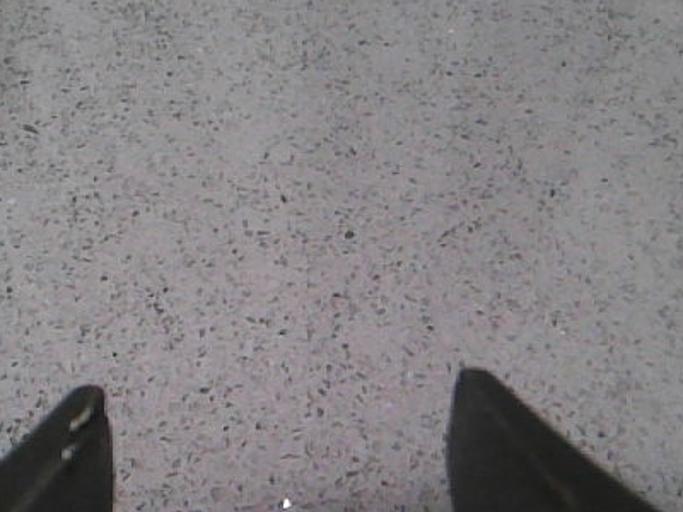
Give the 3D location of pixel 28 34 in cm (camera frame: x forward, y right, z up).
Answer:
(33.1, -12.7, 9.0)

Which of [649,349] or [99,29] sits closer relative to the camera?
[649,349]

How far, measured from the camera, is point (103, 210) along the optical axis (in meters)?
0.286

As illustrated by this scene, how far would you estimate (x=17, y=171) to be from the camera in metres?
0.293

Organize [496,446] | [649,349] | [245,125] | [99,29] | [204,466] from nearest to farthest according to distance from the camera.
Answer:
[496,446] < [204,466] < [649,349] < [245,125] < [99,29]

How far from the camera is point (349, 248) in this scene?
28.3 cm

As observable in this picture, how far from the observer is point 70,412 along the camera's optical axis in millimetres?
102

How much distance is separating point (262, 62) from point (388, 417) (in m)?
0.153

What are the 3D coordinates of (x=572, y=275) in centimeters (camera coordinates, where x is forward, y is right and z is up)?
(28.3, 7.5, -0.6)

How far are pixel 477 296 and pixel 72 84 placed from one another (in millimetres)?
173

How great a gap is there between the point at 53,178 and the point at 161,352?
81 mm

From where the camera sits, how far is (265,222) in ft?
0.941

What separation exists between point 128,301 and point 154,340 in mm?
17

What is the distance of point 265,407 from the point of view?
251 millimetres

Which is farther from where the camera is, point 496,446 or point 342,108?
point 342,108

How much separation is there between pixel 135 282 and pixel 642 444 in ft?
0.525

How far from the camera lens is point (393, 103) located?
32.1 centimetres

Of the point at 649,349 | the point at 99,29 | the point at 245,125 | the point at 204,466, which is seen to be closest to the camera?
the point at 204,466

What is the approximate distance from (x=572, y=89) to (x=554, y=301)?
0.317ft

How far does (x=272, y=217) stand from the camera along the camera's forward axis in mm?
288

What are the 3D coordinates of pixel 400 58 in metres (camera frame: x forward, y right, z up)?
(0.334, 0.023, 0.079)

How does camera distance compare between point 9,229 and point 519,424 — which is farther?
point 9,229

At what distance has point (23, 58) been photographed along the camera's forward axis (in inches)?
12.73
